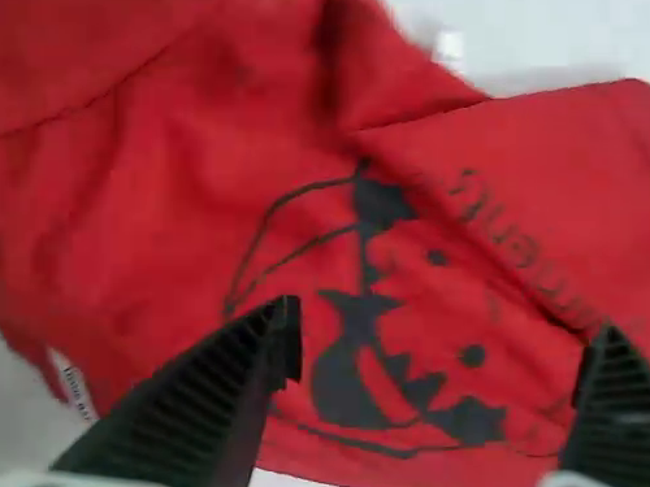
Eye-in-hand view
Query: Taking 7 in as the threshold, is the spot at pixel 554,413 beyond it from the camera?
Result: Yes.
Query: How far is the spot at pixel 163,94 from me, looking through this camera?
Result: Close to 9.0 in.
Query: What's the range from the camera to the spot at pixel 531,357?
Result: 9.3 in, roughly.
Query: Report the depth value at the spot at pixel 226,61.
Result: Roughly 9.0 in from the viewpoint.
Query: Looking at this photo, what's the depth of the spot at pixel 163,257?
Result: It's roughly 9.3 in from the lens.
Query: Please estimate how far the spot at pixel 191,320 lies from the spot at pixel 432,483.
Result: Roughly 4.7 in.
